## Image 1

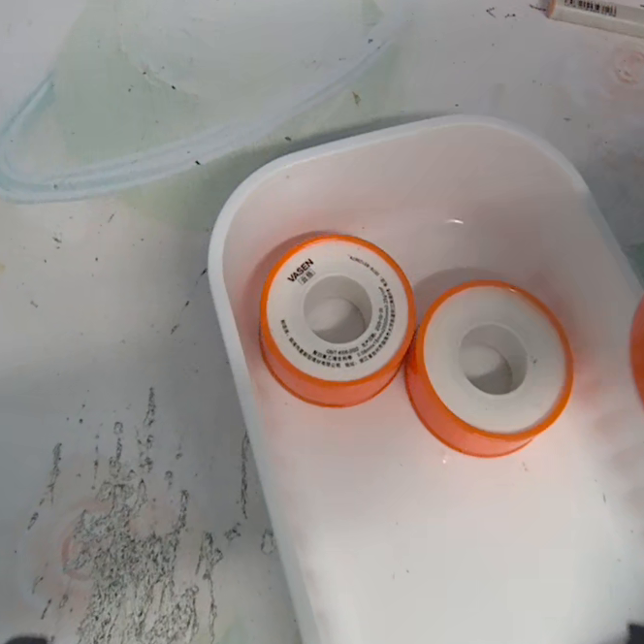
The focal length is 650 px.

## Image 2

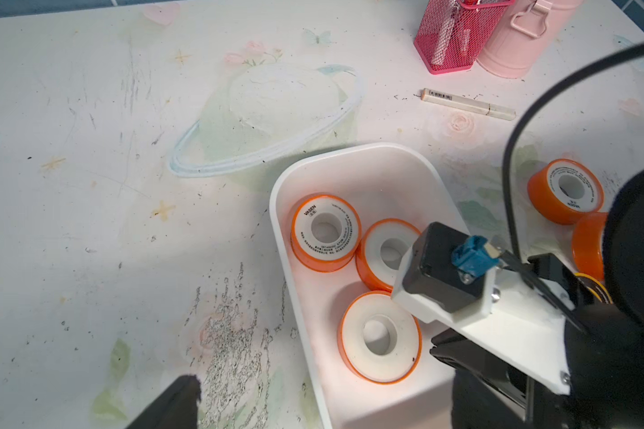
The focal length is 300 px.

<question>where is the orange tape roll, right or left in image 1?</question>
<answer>Right</answer>
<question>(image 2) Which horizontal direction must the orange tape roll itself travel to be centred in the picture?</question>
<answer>Left</answer>
